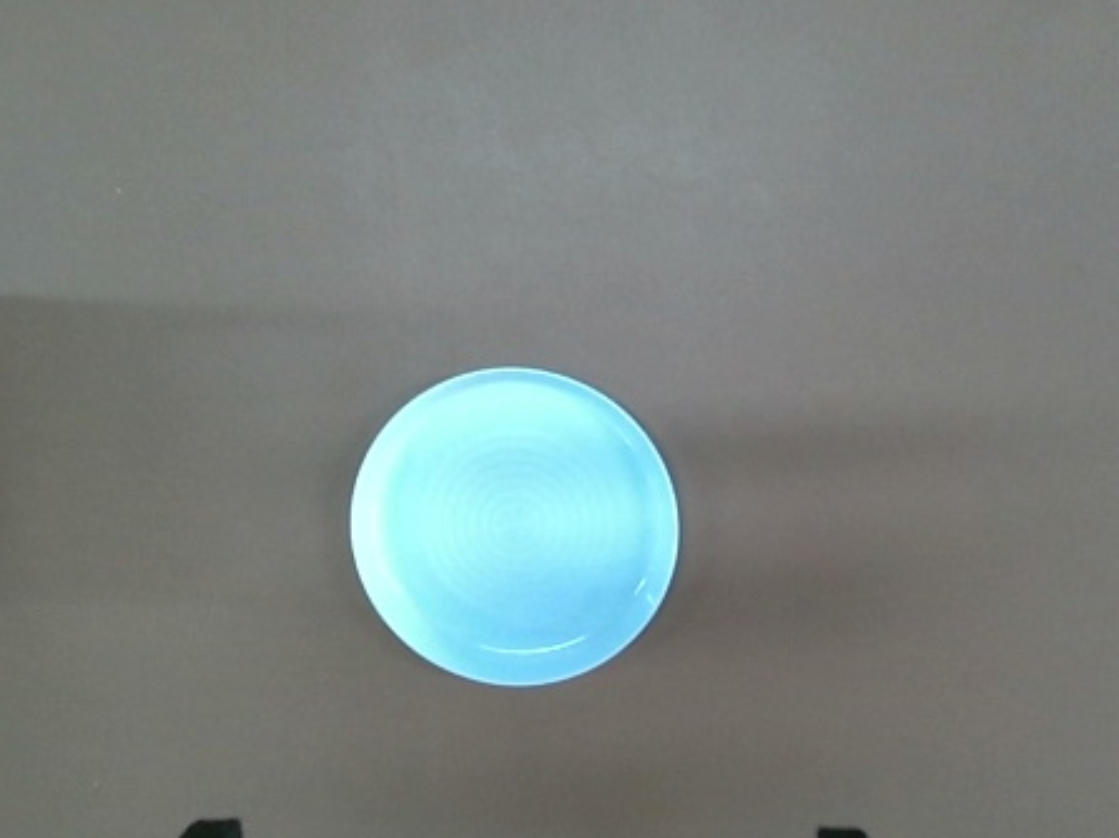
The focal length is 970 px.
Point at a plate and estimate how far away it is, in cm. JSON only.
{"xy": [515, 528], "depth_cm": 56.5}
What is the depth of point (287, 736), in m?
0.599
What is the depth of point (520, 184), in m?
0.526
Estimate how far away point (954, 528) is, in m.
0.559
